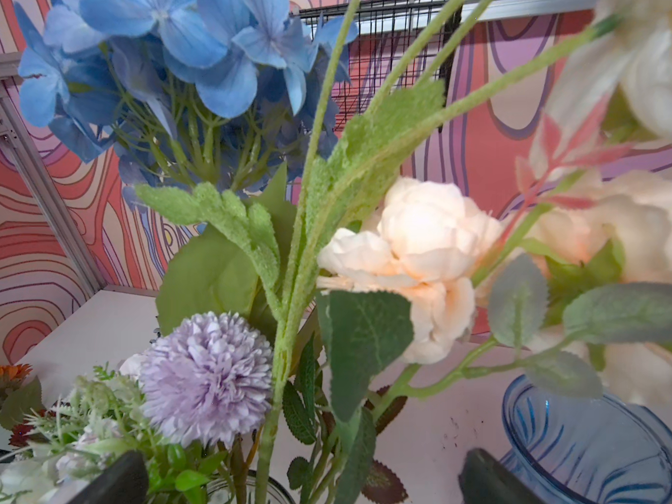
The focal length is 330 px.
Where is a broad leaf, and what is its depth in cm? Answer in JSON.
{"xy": [639, 311], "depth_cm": 10.0}
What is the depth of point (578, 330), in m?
0.110
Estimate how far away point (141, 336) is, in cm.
68.2
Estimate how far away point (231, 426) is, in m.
0.142
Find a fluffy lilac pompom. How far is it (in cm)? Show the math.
Pixel: (206, 367)
Edge pixels: (139, 378), (270, 380)
Span in the image = √((270 - 139)² + (380 - 378)²) = 131 px
True span ≈ 5.6 cm
Distance = focal length × true span / span in the image = 330 × 5.6 / 131 = 14.1 cm
